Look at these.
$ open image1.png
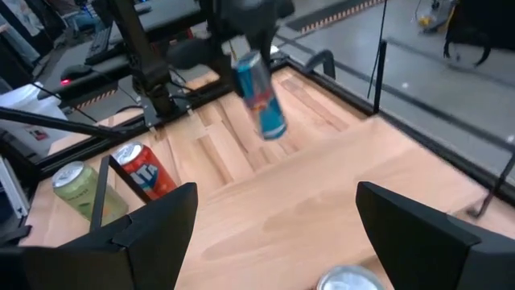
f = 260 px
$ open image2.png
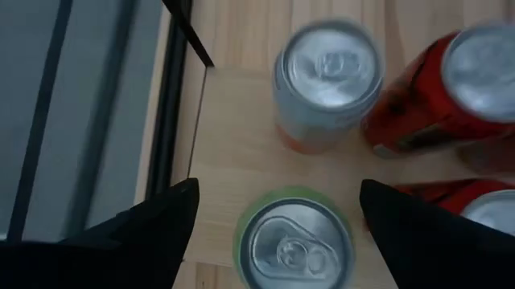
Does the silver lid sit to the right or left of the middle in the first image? Left
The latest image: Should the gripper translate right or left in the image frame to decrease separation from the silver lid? Right
